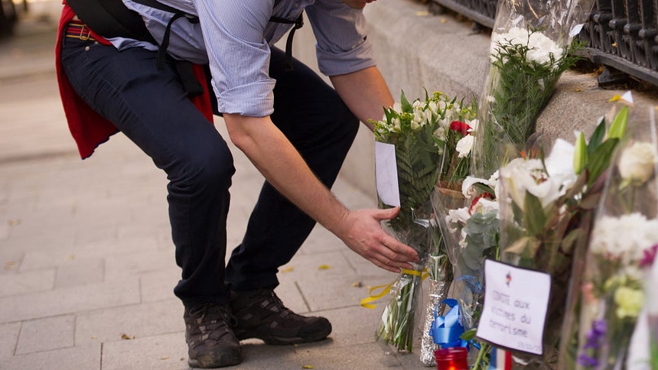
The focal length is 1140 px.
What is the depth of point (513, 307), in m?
2.793
